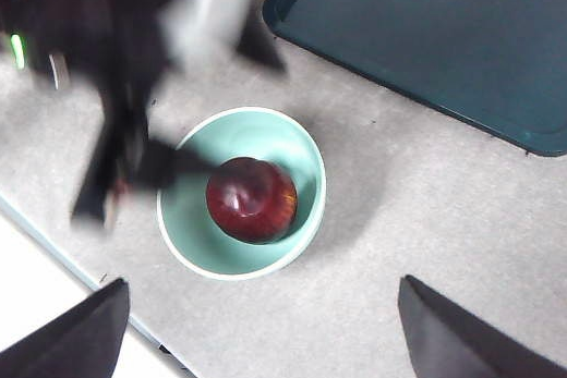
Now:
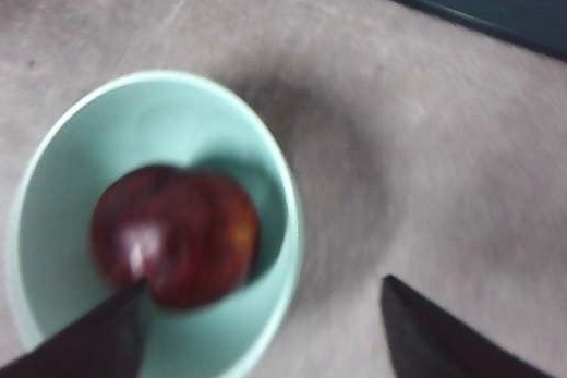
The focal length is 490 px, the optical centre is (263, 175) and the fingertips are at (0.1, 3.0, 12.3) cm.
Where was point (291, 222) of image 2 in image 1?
[318, 198]
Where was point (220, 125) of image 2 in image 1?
[281, 141]
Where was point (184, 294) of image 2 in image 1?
[258, 223]
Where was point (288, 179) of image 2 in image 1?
[321, 172]
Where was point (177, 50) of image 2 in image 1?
[252, 102]
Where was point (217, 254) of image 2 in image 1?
[278, 204]
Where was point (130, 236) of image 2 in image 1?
[231, 189]
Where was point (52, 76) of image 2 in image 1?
[169, 111]
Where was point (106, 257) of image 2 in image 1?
[216, 202]
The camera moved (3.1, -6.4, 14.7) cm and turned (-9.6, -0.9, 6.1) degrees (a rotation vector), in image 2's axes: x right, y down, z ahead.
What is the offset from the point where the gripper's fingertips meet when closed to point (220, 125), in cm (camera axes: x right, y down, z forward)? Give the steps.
In image 1: (281, 141)
Lens distortion: small
Without the rotation = (281, 141) rotated by (9.6, 0.9, -6.1) degrees = (281, 55)
Disparity in y = 55 - 125 = -70 px
Pixels from centre = 55 - 175 = -120 px
Depth = (focal length * move down - pixels from centre * move ahead) / disparity = (490 * (-6.4) - (-120) * 14.7) / (-70) = (-3136 - (-1764)) / (-70) = -1372 / (-70) = 19.6 cm
Right of the camera = (x - centre x) * depth / focal length = (220 - 263) * 19.6 / 490 = -1.7 cm
Down from the camera = (y - centre y) * depth / focal length = (125 - 175) * 19.6 / 490 = -2.0 cm
Offset = (right, down, depth) - fingertips = (-1.7, -2.0, 19.6) - (0.1, 3.0, 12.3) = (-1.8, -5.0, 7.3) cm
Would the fingertips close on that exact spot? no
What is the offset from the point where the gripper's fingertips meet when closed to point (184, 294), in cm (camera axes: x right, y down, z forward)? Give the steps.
In image 1: (258, 223)
Lens distortion: small
Without the rotation = (258, 223) rotated by (9.6, 0.9, -6.1) degrees = (266, 141)
Disparity in y = 141 - 294 = -153 px
Pixels from centre = 141 - 175 = -34 px
Depth = (focal length * move down - pixels from centre * move ahead) / disparity = (490 * (-6.4) - (-34) * 14.7) / (-153) = (-3136 - (-499.8)) / (-153) = -2636.2 / (-153) = 17.2 cm
Right of the camera = (x - centre x) * depth / focal length = (184 - 263) * 17.2 / 490 = -2.8 cm
Down from the camera = (y - centre y) * depth / focal length = (294 - 175) * 17.2 / 490 = 4.2 cm
Offset = (right, down, depth) - fingertips = (-2.8, 4.2, 17.2) - (0.1, 3.0, 12.3) = (-2.9, 1.2, 4.9) cm
Would the fingertips close on that exact spot? no
